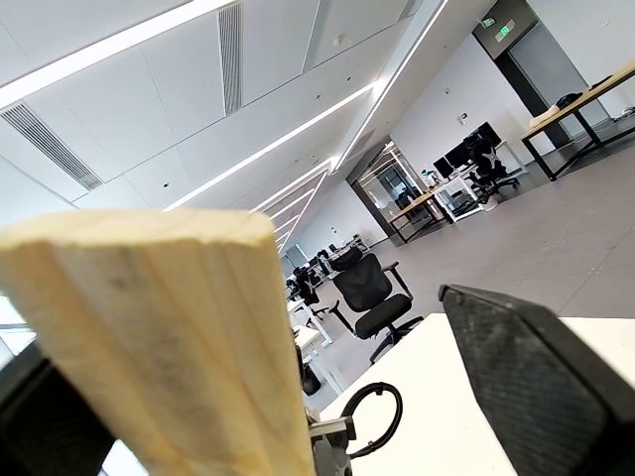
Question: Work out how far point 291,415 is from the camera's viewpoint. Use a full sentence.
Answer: From the viewpoint of this photo, point 291,415 is 7.4 cm away.

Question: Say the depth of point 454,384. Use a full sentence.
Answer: Point 454,384 sits 57.9 cm from the camera.

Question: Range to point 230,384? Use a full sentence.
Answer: The depth of point 230,384 is 6.4 cm.

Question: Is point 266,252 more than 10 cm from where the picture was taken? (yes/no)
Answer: No.

